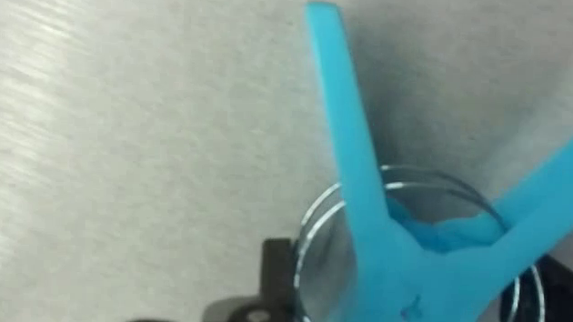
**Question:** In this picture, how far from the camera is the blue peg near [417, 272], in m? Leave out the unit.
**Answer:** 0.137

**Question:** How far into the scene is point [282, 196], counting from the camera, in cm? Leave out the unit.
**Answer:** 18.1

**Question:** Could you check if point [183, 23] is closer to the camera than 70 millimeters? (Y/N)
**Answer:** N.

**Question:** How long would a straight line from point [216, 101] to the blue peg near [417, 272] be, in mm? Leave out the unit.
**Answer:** 72

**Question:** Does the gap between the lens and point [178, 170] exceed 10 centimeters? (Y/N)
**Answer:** Y.

